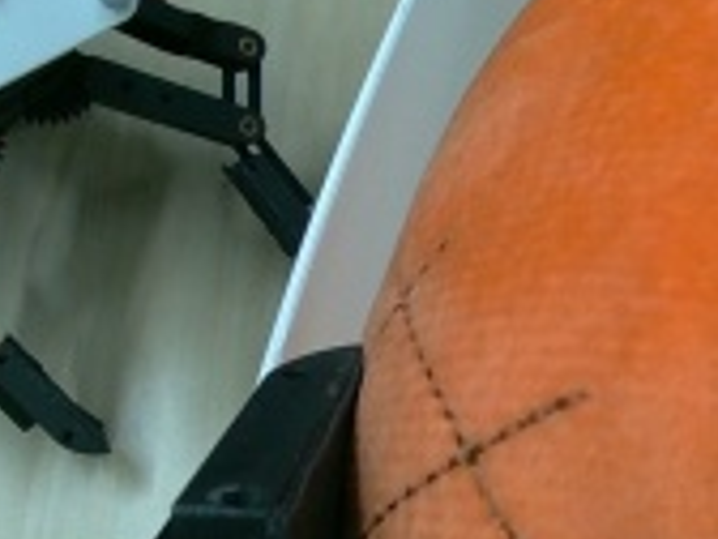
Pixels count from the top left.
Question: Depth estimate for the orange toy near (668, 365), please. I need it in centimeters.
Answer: 6.3

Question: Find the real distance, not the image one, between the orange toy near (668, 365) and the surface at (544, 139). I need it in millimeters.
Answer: 23

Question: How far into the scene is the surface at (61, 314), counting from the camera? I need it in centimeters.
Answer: 31.4

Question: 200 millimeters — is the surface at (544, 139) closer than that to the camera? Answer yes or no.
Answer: Yes

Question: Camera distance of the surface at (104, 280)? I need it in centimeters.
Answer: 31.8

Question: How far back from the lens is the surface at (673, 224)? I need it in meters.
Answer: 0.067

